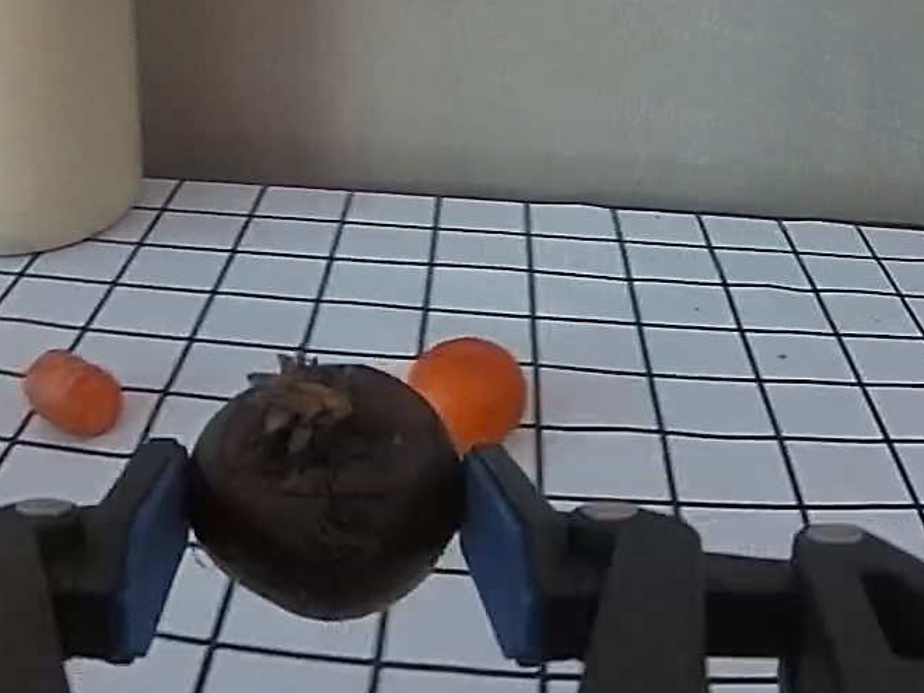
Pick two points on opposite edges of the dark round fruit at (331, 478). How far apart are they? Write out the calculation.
True span ≈ 3.5 cm
Opposite edges: (256, 592), (397, 380)
Span in pixels = √((397 − 256)² + (592 − 380)²) = 255 px
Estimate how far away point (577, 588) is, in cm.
9.4
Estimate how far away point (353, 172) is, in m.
0.614
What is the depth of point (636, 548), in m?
0.088
